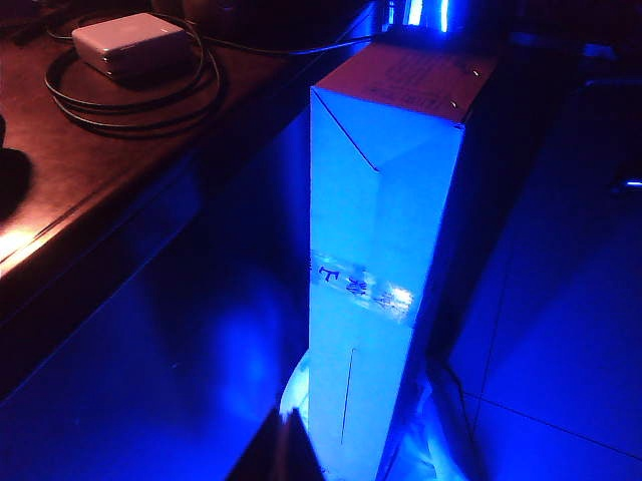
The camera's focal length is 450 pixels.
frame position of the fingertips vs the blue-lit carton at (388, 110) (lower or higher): Lower.
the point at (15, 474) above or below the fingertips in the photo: Below.
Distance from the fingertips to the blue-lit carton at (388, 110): 25.3 cm.
